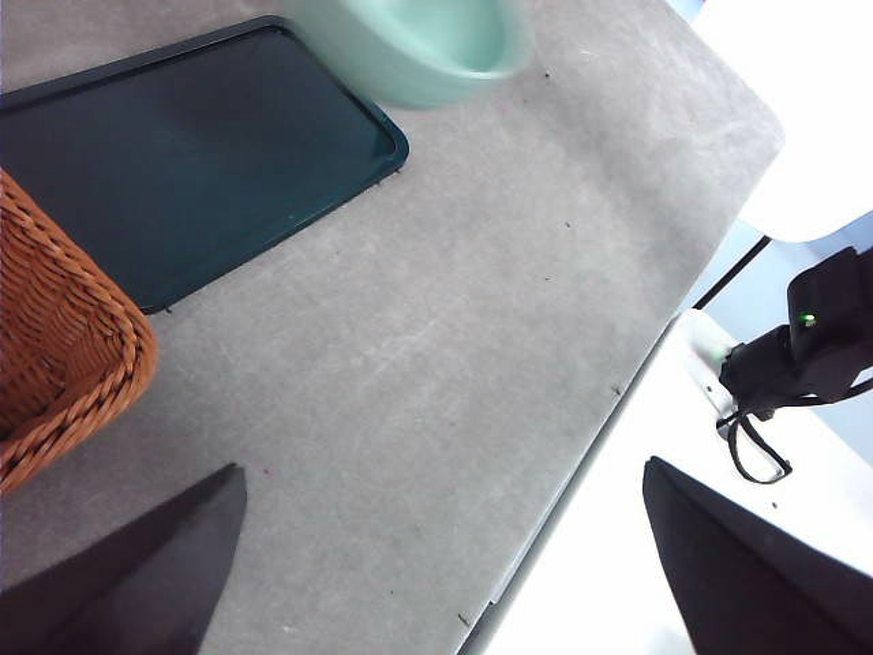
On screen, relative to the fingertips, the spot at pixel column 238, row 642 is lower.
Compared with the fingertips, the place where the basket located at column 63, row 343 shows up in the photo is higher.
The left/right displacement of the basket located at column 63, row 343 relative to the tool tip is 189 mm to the left.
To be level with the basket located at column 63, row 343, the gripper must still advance 178 mm.
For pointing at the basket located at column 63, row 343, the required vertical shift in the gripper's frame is down.
